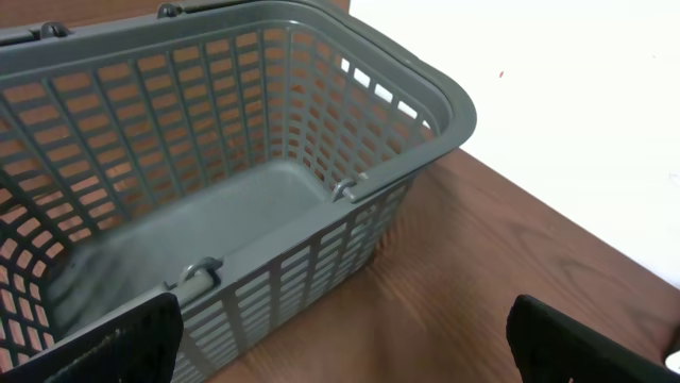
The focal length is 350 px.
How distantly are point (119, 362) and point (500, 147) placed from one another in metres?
0.670

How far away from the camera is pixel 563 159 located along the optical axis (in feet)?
1.871

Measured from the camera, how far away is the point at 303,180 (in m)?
0.547

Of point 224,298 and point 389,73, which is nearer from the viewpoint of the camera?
point 224,298

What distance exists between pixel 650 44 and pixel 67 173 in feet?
2.320

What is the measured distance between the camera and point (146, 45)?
33.8 cm

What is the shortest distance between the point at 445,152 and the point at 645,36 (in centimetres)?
40.0

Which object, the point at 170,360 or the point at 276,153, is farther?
the point at 276,153

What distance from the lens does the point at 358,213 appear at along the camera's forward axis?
23.5cm

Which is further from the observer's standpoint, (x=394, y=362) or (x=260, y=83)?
(x=260, y=83)

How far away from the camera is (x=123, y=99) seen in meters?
0.352

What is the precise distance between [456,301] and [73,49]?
0.512m

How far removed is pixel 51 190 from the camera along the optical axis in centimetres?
35.9

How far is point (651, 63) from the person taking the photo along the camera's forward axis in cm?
44.2

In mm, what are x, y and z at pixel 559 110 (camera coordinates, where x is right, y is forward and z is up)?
(342, 540, 130)

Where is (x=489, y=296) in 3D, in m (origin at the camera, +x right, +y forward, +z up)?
(0.208, 0.487, -0.147)

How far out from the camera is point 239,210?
498 millimetres
